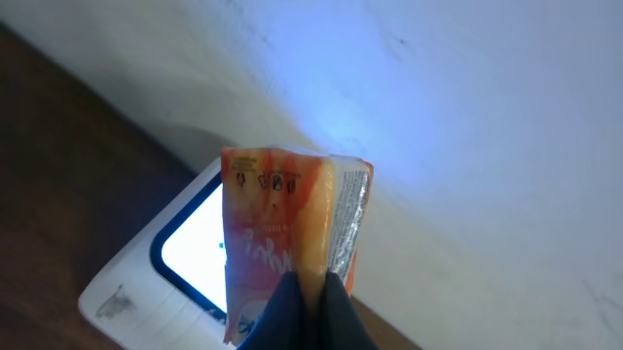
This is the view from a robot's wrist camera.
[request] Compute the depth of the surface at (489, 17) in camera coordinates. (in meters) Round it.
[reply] It's about 0.16 meters away.
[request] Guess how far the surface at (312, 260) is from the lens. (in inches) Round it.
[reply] Its depth is about 3 inches.
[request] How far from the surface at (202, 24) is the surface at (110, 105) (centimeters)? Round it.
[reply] About 13 centimeters, straight-line.
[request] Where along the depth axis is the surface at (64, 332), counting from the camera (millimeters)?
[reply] The camera is 182 millimeters from the surface at (64, 332).
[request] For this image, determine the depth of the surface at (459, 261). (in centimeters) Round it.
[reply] It's 26 centimeters away.
